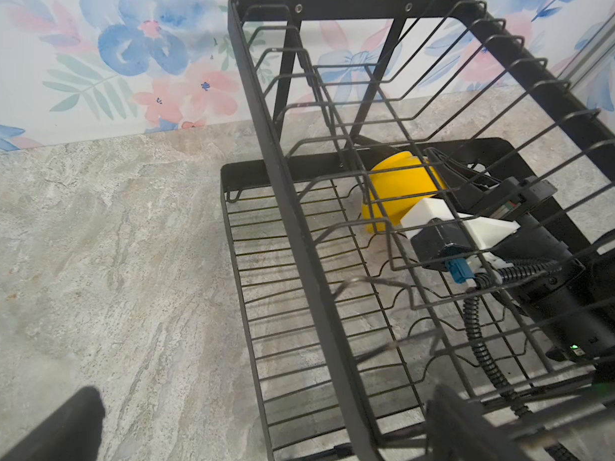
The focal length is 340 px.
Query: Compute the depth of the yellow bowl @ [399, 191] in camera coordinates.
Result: 35.9 centimeters
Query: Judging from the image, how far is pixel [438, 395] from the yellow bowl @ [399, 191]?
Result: 28.0 centimeters
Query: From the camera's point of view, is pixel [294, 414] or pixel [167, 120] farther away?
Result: Pixel [167, 120]
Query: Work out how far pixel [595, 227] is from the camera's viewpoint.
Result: 56.1 centimeters
